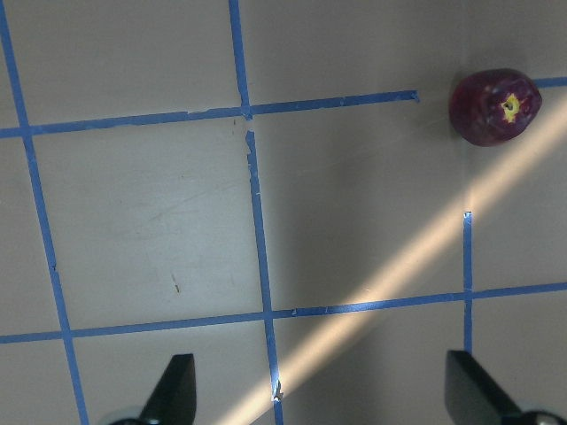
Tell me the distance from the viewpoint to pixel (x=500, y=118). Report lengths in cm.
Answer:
around 37.9cm
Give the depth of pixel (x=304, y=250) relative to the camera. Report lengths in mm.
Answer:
around 477mm
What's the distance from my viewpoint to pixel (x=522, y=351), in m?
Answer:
around 0.510m
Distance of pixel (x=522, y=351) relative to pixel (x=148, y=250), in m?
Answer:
around 0.472m
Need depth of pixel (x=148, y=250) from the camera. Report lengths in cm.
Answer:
around 47.2cm
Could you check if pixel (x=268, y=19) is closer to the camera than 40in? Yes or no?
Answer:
yes
